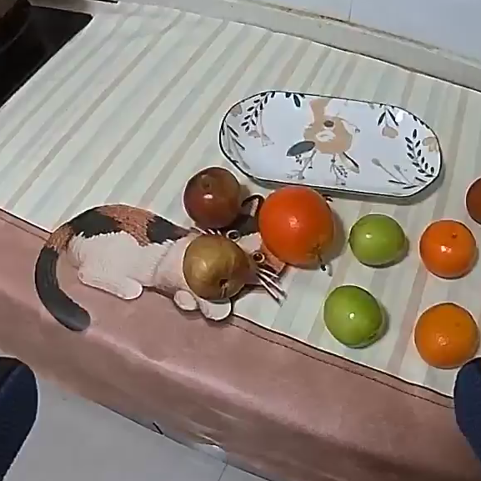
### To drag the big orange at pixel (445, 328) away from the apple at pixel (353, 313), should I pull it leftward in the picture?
no

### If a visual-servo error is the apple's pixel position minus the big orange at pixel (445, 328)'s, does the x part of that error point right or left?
left

